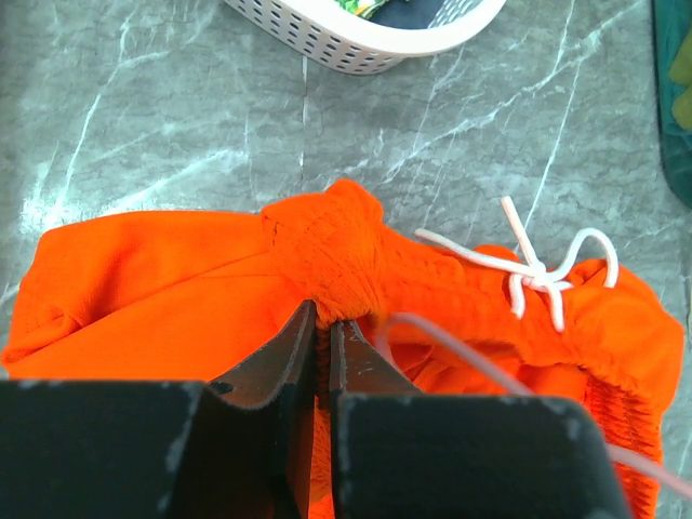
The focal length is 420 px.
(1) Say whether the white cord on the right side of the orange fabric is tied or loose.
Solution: The white cord there is tied in a knot.
(2) Would you say pixel (52, 61) lies more than 50 centimeters from where the camera is? (Y/N)
Solution: N.
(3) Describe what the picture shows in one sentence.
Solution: A dark two-jawed gripper is over a bright orange garment with a white drawstring, with part of a white perforated basket at the top and a teal item at the right edge.
(4) Say the depth of the point near (162, 281). Report lengths in centimeters. No need to be exact.
Solution: 24
(5) Which one is farther, camera-wise: pixel (393, 297) or pixel (307, 114)?
Solution: pixel (307, 114)
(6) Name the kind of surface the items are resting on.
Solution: They are on a grey-green, marble-patterned surface with white veins.
(7) Verify: pixel (582, 165) has smaller depth from the camera than pixel (220, 106). (Y/N)
Solution: N.
